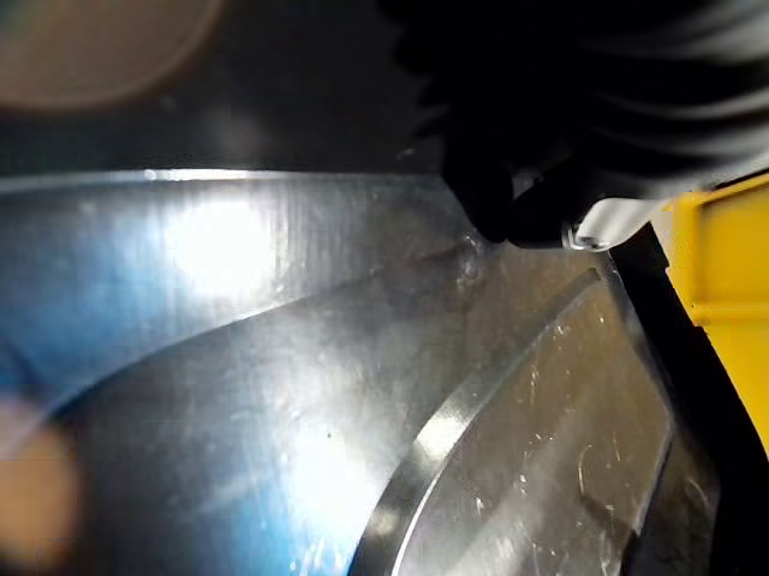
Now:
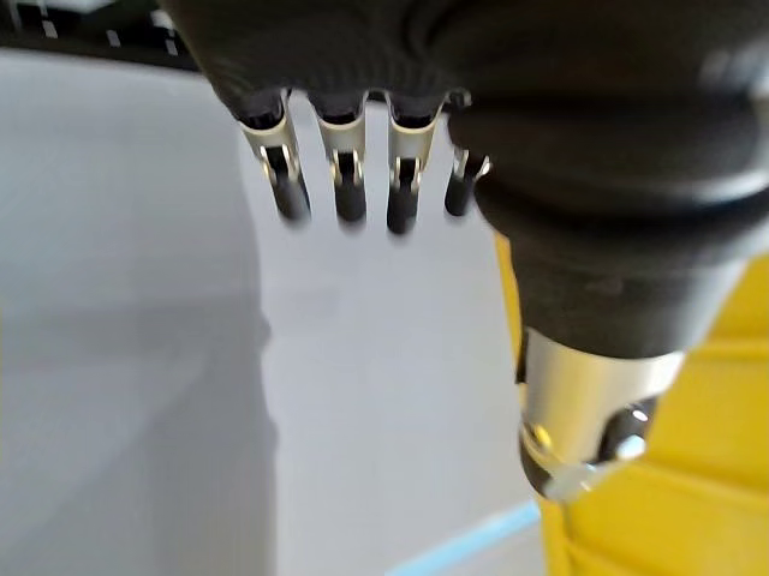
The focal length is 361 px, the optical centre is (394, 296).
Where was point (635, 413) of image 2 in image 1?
moved
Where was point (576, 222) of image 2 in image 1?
moved
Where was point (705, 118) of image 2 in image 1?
on the gripper
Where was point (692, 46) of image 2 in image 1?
on the gripper
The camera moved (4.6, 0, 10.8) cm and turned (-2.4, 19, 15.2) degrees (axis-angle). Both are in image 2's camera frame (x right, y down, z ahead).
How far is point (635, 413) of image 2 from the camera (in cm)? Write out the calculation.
In image 1: it moved, so can't triangulate
Depth ≈ 9.4 cm
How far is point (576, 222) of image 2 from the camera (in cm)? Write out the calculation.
In image 1: it moved, so can't triangulate
Depth ≈ 6.2 cm
